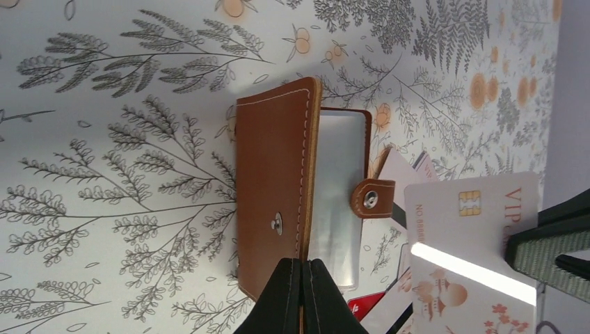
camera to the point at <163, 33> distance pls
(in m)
0.14 m
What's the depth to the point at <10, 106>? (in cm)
11 cm
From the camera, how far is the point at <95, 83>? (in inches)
5 in
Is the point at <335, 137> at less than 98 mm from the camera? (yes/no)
no
